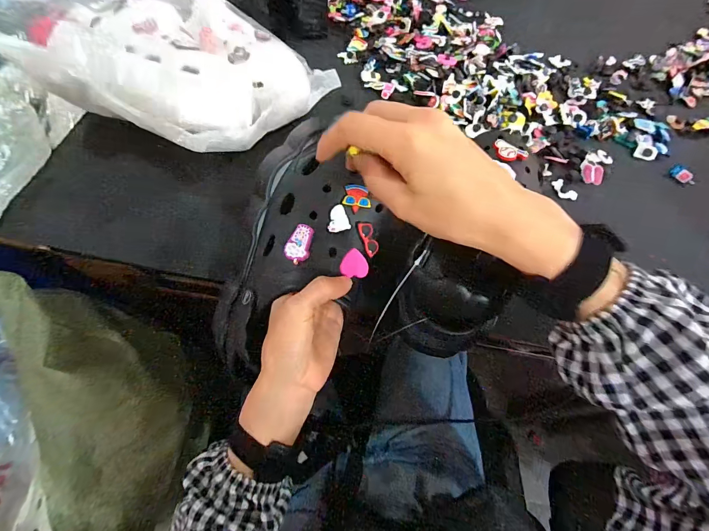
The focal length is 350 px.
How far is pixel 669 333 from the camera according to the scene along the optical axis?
7.28 inches

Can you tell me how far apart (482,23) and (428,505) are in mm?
752

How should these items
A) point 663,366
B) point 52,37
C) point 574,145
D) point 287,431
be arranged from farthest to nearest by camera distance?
1. point 574,145
2. point 52,37
3. point 287,431
4. point 663,366

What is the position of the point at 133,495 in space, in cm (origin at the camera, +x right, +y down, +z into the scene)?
(-28.5, 29.7, 44.7)

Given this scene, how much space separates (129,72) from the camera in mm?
346

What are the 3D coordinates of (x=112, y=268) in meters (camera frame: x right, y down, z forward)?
(-0.314, 0.004, 0.452)

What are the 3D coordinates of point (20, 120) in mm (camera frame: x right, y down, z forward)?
(-571, -249, 594)

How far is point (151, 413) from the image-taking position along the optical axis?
0.468m

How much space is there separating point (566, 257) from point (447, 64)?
1.483 ft

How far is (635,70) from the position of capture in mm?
573

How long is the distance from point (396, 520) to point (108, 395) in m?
0.382

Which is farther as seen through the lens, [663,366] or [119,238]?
[119,238]

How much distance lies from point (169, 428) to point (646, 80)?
900mm

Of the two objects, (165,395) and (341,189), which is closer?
(341,189)

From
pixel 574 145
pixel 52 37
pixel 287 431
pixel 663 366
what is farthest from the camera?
pixel 574 145

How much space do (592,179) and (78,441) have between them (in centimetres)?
72.4

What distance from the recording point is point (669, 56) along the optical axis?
581mm

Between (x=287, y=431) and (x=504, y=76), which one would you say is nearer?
(x=287, y=431)

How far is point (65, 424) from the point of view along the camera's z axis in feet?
1.356

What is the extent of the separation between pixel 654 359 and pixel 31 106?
0.908 metres

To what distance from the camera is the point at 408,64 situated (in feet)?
1.814

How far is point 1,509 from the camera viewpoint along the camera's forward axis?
0.460 metres

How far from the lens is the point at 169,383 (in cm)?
48.6
